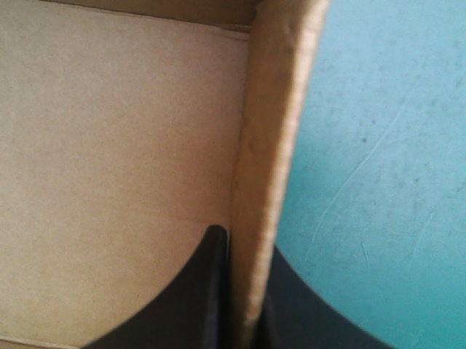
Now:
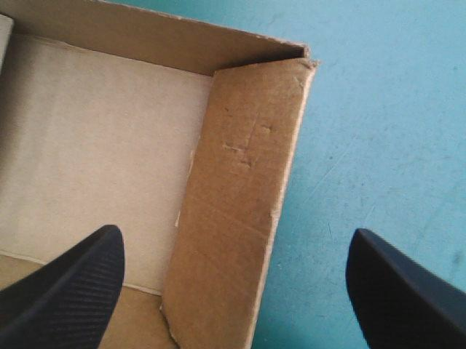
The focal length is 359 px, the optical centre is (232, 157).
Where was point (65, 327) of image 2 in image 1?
on the gripper
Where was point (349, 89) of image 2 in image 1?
[396, 17]
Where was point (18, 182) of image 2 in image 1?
out of view
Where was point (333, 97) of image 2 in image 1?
[366, 33]
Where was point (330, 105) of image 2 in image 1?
[363, 50]
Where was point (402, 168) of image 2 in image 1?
out of view
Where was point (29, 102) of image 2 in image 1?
out of view
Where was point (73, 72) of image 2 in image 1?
out of view
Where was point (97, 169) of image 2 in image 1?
out of view
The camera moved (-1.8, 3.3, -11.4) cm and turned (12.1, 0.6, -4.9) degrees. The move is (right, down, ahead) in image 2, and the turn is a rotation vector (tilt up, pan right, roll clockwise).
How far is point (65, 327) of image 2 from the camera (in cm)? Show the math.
In image 1: it moves with the camera, so can't triangulate
Estimated depth ≈ 8.3 cm
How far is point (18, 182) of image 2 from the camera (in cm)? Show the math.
In image 1: out of view, so can't triangulate
Estimated depth ≈ 28.5 cm
